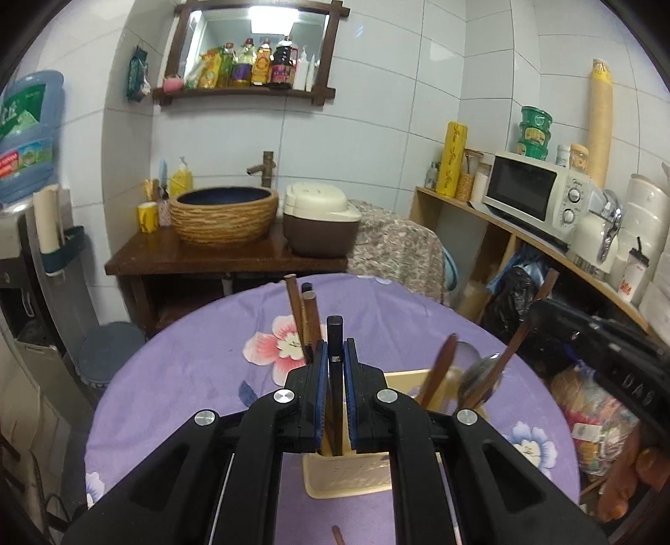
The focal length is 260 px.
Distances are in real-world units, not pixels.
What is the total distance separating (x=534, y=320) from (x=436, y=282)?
33.52 inches

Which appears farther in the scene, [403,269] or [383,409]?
[403,269]

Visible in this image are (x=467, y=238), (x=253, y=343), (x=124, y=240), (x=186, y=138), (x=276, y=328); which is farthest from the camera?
(x=467, y=238)

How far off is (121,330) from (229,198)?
25.51 inches

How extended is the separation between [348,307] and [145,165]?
101.0 cm

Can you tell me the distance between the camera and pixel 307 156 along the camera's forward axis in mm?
1024

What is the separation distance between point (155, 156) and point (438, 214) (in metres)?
1.455

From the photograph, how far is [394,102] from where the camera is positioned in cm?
97.8

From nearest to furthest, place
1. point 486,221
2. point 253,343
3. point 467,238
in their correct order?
point 253,343 < point 486,221 < point 467,238

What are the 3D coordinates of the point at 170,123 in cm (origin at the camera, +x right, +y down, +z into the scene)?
(-69.6, -66.5, 76.3)

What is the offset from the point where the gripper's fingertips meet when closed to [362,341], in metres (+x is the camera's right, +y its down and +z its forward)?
(0.048, 0.072, 0.321)

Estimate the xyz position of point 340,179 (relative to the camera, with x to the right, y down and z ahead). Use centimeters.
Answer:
(2.2, -46.6, 111.8)

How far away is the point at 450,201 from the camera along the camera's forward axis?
995 mm

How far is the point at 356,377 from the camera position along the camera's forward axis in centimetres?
9.0

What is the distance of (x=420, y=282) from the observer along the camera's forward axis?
0.888 m

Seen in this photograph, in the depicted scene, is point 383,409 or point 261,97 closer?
point 383,409

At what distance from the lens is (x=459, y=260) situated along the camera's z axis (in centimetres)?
120.1

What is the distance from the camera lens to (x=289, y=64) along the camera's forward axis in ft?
2.306

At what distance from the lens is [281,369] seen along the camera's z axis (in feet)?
1.217

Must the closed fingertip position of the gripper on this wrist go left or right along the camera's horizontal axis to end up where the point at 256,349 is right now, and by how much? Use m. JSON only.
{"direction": "left", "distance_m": 0.130}

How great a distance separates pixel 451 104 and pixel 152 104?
1.447m

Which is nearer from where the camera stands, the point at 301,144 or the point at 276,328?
the point at 276,328

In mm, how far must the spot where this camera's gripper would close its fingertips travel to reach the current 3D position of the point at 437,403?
146

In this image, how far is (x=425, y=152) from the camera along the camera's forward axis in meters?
1.146

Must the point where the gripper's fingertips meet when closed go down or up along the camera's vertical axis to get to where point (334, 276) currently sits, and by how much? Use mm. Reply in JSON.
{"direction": "up", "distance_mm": 46}

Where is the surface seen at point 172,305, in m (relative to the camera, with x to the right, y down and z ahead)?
(-0.631, 0.094, 0.846)

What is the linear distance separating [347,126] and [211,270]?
0.839m
